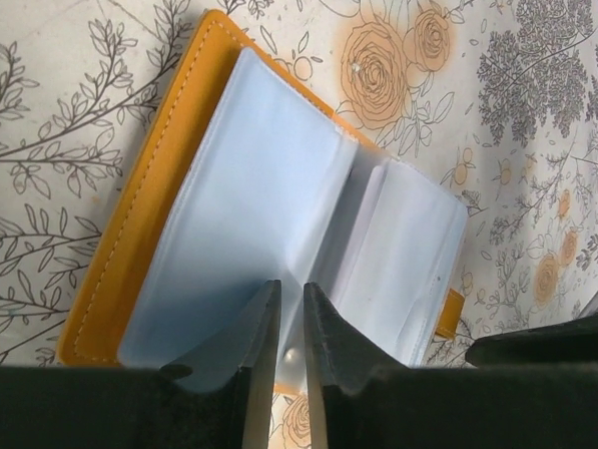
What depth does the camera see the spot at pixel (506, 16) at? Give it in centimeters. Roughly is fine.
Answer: Roughly 23 cm.
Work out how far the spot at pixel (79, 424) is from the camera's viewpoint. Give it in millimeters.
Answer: That's 30 mm.
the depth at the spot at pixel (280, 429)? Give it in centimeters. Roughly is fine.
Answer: Maybe 17 cm.
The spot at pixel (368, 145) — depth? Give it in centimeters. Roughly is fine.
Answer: It's roughly 17 cm from the lens.
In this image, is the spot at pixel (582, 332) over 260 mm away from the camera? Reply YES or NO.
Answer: NO.
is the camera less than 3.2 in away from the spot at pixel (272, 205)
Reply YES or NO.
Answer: NO.
